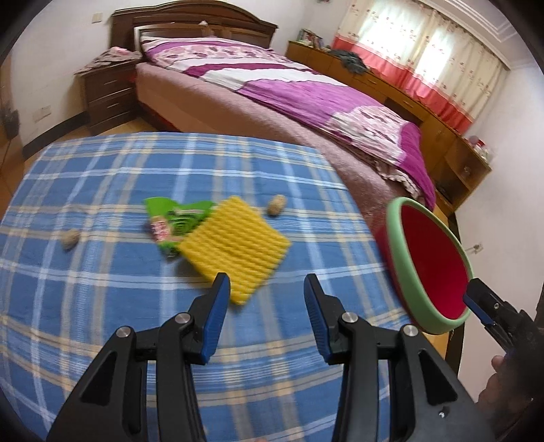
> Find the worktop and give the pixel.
(102, 272)
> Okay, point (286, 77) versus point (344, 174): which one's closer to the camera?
point (344, 174)
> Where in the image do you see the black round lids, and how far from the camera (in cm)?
I can't spot any black round lids.
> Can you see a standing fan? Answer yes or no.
no
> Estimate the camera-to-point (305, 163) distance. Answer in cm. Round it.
about 35 cm
